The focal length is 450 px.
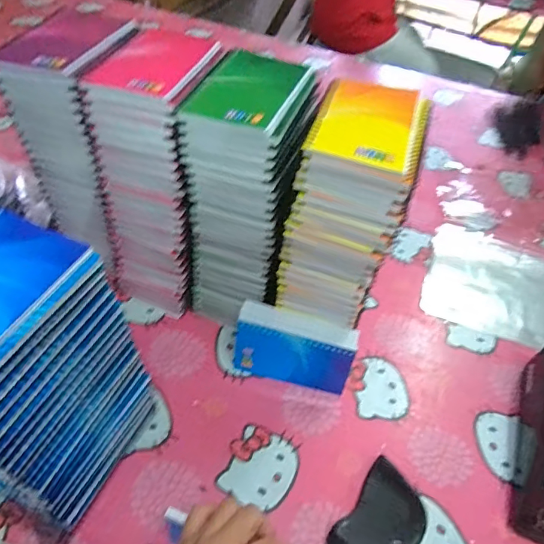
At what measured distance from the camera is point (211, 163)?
0.406m

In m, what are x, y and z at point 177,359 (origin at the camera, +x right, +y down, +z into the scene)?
(-0.115, 0.105, 0.545)

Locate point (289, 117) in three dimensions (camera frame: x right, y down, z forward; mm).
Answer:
(15, -134, 392)

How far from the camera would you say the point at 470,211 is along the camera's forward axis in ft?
2.497

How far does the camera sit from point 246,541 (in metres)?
0.331

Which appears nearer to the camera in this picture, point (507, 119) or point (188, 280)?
point (188, 280)

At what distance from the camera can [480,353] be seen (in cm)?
57.5

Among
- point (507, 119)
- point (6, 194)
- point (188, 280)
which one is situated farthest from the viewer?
point (507, 119)

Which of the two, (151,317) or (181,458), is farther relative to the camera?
(151,317)

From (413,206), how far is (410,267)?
5.31 inches

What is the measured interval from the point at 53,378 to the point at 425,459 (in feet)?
1.254

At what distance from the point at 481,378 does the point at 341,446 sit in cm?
20.1

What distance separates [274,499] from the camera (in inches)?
17.76

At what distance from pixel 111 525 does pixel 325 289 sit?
30.5cm

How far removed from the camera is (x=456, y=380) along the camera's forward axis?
1.810 feet

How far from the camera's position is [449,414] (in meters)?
0.523

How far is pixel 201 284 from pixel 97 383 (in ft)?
0.648

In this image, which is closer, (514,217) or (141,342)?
(141,342)

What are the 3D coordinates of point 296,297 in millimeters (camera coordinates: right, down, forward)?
(26, 27, 483)

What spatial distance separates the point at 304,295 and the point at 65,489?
279 millimetres

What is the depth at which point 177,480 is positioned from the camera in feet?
1.499

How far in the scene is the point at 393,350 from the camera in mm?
575

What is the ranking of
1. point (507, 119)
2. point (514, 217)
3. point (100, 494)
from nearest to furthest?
point (100, 494) → point (514, 217) → point (507, 119)
